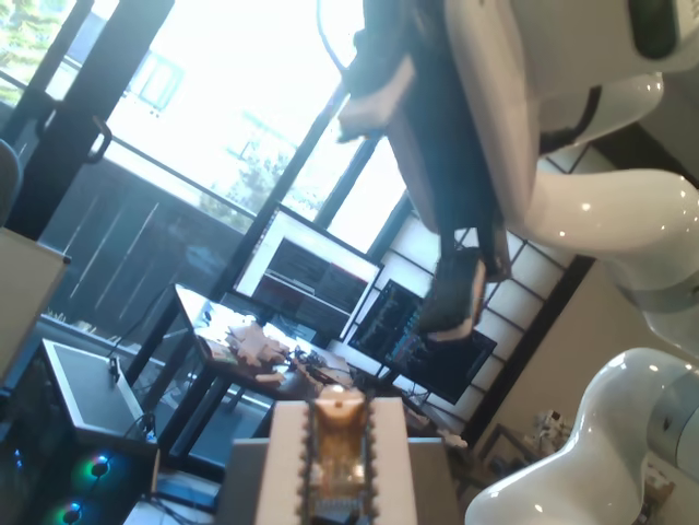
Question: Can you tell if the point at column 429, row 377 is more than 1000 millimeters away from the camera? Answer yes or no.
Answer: Yes.

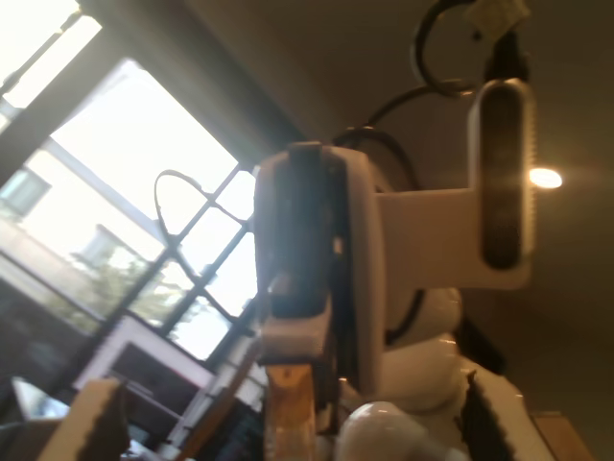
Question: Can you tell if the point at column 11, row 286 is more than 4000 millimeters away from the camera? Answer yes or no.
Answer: No.

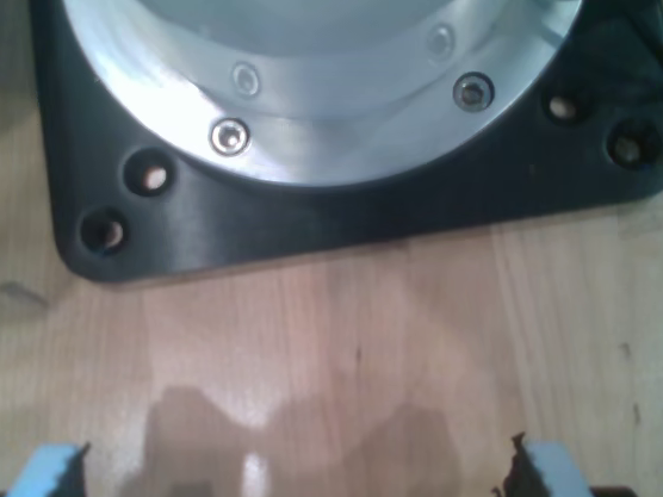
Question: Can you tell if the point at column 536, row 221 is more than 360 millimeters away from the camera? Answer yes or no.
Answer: No.

